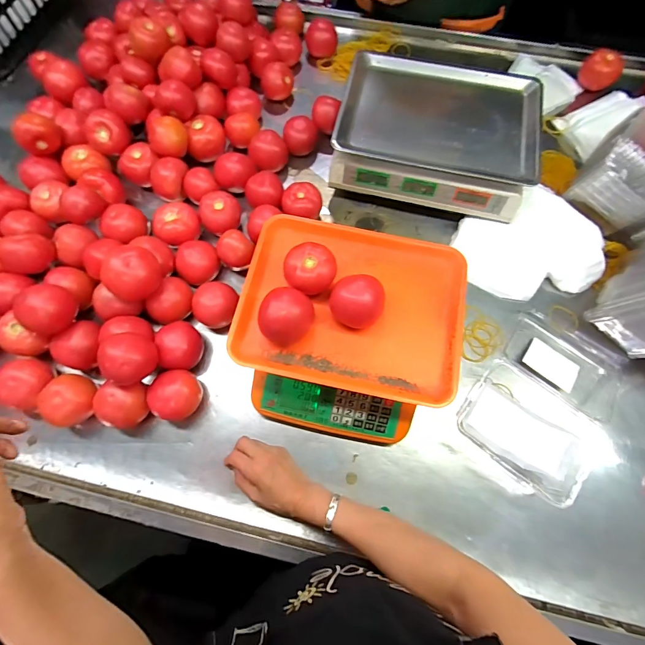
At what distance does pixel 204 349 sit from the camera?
570 millimetres

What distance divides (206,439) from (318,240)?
340mm

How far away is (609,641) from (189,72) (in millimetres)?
1067

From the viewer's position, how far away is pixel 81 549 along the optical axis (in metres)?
1.29

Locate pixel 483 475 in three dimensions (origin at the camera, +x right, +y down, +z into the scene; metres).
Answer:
(0.240, 0.228, 0.534)

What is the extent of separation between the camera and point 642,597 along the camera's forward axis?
0.48 meters

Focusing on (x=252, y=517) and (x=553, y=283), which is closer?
(x=252, y=517)

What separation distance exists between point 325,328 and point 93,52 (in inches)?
30.69

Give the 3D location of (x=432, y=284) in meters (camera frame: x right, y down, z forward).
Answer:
(0.158, -0.055, 0.514)

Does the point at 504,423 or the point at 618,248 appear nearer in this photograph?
the point at 504,423

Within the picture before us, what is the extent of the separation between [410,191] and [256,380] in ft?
1.37

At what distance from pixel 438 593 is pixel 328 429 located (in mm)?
232

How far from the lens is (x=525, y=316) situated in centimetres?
61.3

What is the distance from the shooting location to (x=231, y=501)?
1.681ft

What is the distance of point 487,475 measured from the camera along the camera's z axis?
0.54m

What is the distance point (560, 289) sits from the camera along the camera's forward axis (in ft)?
2.06

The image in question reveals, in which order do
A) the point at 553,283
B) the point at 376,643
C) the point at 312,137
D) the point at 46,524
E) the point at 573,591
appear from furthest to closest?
the point at 46,524 → the point at 312,137 → the point at 553,283 → the point at 573,591 → the point at 376,643

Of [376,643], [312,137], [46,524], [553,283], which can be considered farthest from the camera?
[46,524]

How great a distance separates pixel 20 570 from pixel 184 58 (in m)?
0.76

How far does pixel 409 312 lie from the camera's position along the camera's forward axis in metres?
0.51

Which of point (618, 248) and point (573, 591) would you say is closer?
point (573, 591)

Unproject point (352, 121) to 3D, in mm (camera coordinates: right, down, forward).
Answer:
(52, -349, 622)

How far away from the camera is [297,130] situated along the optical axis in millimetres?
691
